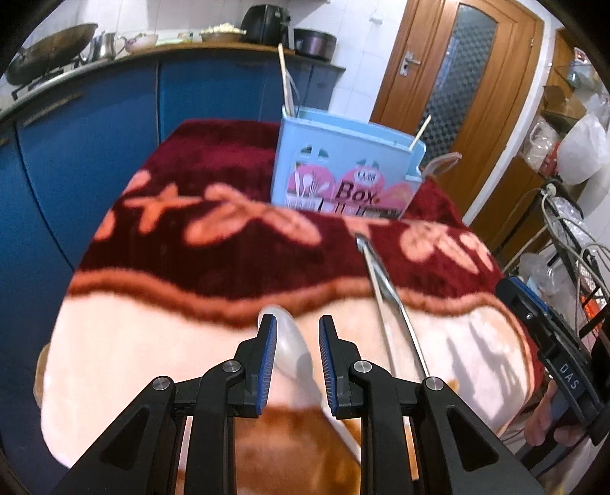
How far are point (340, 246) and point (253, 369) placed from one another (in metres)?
0.182

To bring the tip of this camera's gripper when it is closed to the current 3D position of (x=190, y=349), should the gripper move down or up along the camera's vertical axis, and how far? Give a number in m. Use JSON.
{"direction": "down", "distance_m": 0.028}

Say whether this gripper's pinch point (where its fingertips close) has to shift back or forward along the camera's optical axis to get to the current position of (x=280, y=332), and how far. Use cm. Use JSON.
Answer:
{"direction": "forward", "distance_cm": 2.6}

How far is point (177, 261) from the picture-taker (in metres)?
0.189

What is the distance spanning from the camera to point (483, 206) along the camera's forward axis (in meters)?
1.104

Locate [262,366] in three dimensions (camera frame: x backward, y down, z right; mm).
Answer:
(-79, 39, -14)

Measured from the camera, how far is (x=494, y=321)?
214mm

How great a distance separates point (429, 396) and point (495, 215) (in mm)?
1389

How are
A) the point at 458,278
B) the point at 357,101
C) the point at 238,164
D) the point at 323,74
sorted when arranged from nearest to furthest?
1. the point at 458,278
2. the point at 238,164
3. the point at 323,74
4. the point at 357,101

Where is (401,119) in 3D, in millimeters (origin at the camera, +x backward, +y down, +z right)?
(-1188, -891, 639)

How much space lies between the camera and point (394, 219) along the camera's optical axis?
0.305 m

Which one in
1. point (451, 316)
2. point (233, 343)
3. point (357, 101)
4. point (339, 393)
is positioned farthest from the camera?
point (357, 101)

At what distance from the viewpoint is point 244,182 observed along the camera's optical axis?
306 mm

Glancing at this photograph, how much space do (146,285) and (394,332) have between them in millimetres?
215

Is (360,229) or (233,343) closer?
(233,343)

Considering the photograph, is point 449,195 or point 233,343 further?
point 449,195

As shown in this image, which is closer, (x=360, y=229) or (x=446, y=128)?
(x=360, y=229)

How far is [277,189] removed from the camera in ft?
0.868

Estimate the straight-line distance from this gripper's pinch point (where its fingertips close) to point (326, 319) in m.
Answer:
0.022

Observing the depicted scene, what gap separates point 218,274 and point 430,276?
0.224 meters

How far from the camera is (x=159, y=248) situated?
19.4 centimetres

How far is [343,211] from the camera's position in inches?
11.39

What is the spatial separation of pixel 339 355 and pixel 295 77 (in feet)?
3.861

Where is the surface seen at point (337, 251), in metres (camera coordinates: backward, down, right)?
(-0.235, -0.009, 0.038)

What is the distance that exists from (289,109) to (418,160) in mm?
186

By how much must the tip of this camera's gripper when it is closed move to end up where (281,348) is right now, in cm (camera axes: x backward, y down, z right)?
(-2.2, 2.5, -1.2)

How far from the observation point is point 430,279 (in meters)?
0.238
